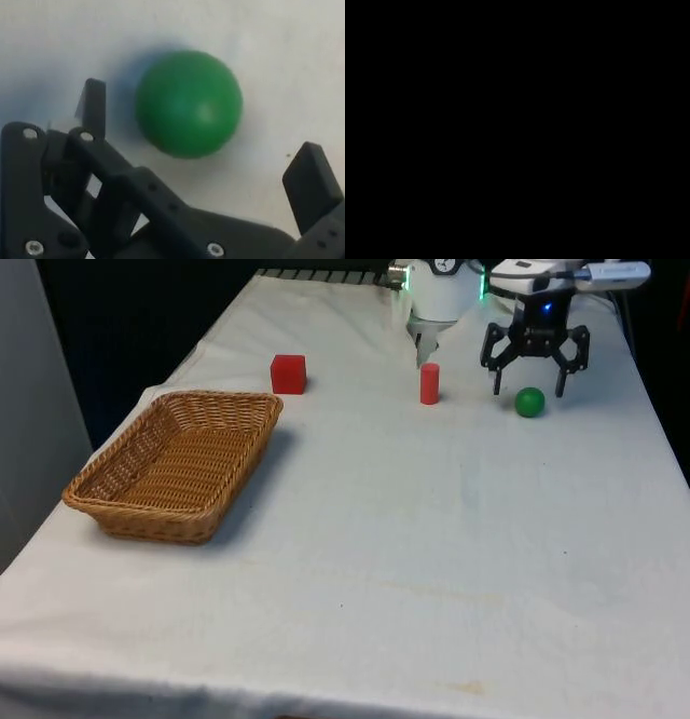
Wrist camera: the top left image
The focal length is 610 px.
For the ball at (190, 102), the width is 0.04 meters.
